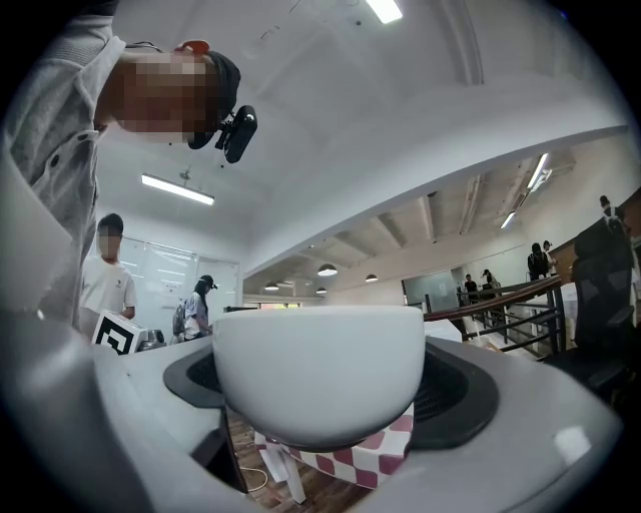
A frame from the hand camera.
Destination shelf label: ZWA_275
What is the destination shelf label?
The destination shelf label is ZWA_275.
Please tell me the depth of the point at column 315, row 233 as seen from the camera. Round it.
2.0 m
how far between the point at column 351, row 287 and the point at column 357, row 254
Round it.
1.3 m
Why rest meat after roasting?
Resting lets the meat hold on to more of its juices when it is cut.
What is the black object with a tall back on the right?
It is an office chair.
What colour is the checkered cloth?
The checkered cloth is red and white.
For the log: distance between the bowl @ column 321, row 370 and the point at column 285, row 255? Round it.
2.6 m
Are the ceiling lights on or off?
Switched on
